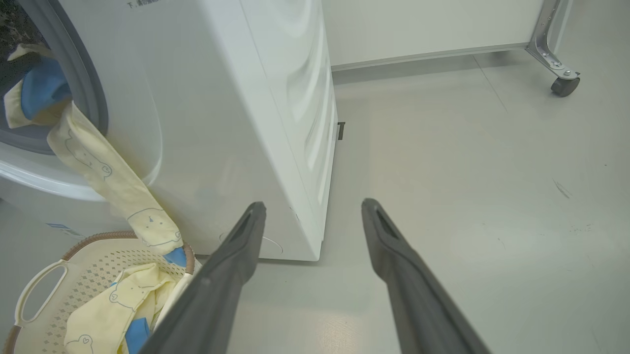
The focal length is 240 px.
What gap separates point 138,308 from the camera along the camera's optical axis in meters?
0.420

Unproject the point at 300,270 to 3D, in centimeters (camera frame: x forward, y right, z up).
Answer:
(45.6, -2.9, -18.0)

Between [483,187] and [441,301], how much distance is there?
55.2 cm

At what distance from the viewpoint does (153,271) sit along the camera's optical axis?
0.454 meters

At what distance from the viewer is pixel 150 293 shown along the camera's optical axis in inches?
17.46

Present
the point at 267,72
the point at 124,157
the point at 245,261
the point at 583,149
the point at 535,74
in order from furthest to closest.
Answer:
the point at 535,74, the point at 583,149, the point at 124,157, the point at 267,72, the point at 245,261

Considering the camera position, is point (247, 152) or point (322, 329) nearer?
point (247, 152)

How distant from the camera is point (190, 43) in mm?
162

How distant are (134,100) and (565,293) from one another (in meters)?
0.637

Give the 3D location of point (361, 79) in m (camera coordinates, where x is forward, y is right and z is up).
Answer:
(0.872, 0.163, 0.347)

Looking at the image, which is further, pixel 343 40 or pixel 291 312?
pixel 343 40

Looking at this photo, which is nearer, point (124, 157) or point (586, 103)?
point (124, 157)

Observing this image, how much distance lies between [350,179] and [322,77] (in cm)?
24.0

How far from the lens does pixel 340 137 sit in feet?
2.264

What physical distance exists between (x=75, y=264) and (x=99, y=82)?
40.8 centimetres

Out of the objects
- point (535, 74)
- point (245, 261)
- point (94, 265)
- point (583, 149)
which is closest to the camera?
point (245, 261)

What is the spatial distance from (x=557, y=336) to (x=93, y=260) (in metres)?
0.793

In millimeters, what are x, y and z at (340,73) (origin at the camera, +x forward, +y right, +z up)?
(923, 93, 393)

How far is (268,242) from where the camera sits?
395 millimetres

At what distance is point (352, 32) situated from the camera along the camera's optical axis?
68.1 cm

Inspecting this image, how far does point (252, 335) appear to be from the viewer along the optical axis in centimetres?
39.7

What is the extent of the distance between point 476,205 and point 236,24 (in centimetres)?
52.1

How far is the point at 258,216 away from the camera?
0.094 meters
